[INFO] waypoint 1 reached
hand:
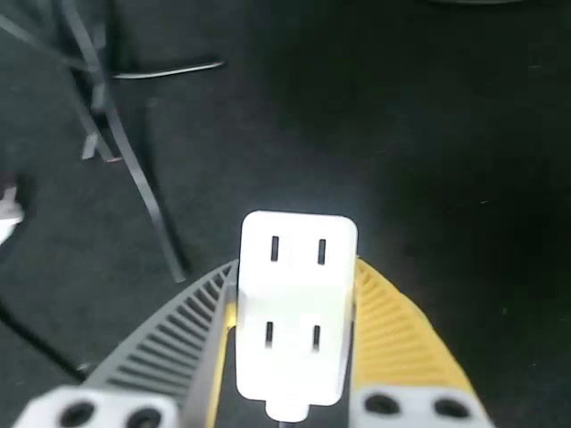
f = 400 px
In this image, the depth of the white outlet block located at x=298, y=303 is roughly one hundred sixteen millimetres.
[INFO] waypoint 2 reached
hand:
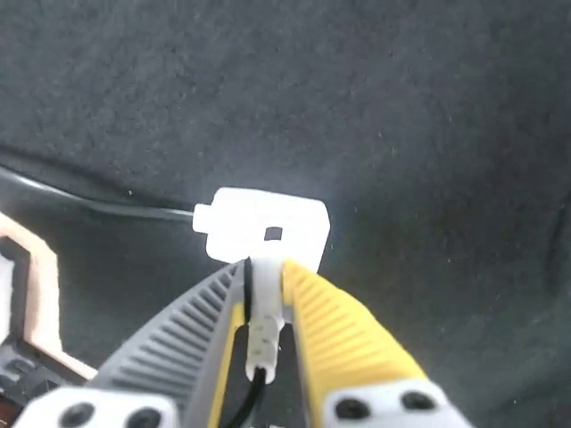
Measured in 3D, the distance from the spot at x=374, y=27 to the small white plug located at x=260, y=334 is one hundred twenty-two millimetres.
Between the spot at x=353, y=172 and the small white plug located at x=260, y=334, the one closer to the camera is the small white plug located at x=260, y=334.
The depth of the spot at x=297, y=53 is one hundred sixty millimetres.
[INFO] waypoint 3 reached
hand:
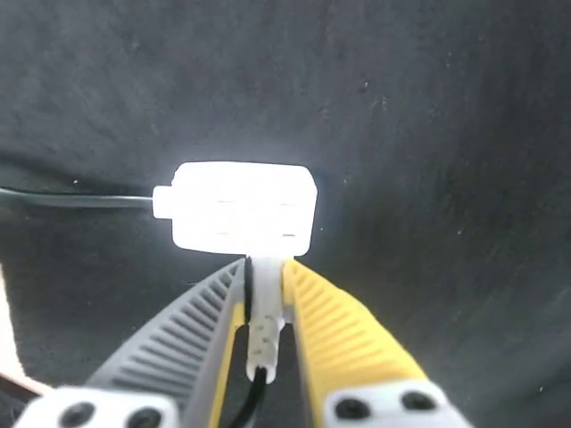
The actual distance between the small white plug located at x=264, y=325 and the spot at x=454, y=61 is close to one hundred seventeen millimetres.
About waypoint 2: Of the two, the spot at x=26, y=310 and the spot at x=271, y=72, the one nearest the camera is the spot at x=271, y=72.
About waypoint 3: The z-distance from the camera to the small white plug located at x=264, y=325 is one hundred twenty-eight millimetres.
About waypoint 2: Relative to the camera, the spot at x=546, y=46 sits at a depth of one hundred sixty-eight millimetres.
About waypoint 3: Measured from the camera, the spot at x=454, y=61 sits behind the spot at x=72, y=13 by twenty-four millimetres.
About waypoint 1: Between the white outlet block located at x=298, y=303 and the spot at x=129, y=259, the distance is one hundred ten millimetres.
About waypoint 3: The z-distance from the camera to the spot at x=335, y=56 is one hundred forty-four millimetres.
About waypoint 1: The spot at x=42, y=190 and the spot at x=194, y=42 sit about ninety-seven millimetres from each other.
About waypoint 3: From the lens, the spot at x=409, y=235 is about one hundred eighty-two millimetres away.
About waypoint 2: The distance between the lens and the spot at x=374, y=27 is one hundred fifty-eight millimetres.
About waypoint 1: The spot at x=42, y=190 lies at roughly one hundred eighty-six millimetres from the camera.
